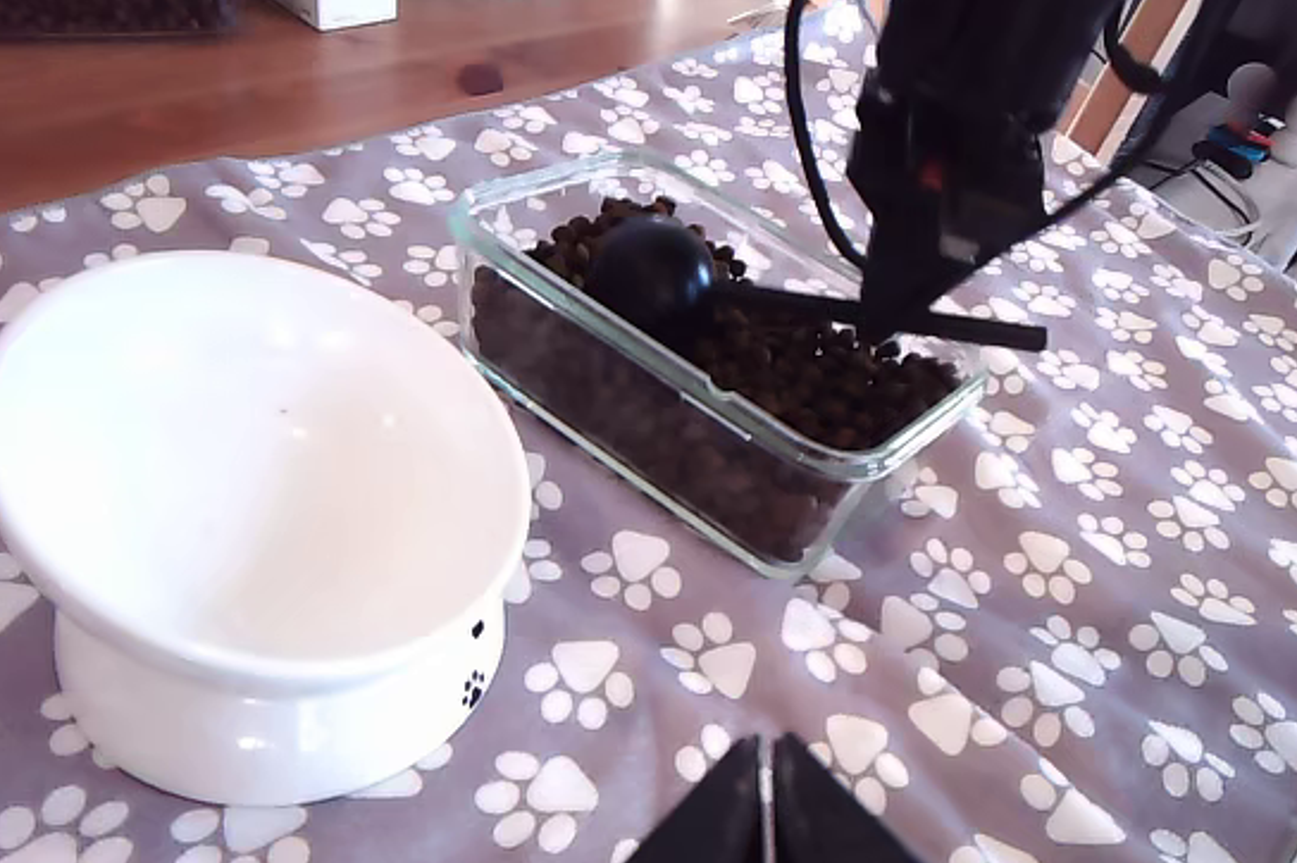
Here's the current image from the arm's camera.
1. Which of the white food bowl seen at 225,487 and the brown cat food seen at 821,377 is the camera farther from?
brown cat food
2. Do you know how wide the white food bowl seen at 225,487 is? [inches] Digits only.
5.0
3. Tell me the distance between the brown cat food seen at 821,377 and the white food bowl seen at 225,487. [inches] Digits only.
8.3
